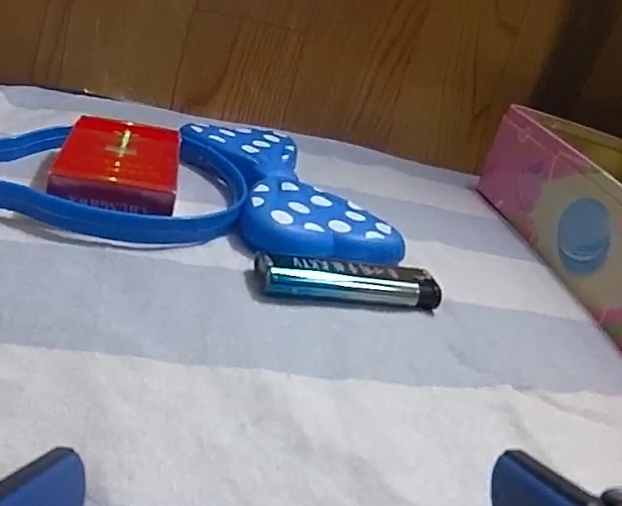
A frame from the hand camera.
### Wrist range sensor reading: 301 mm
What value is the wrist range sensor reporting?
301 mm

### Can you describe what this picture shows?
A blue headband with a spotted bow, a small red box, a shiny lighter-like object and part of a colourful box rest on a striped cloth in front of a wooden surface.

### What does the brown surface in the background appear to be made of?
It appears to be made of wood.

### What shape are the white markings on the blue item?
They are round or oval dots.

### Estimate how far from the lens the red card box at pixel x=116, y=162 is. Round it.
26cm.

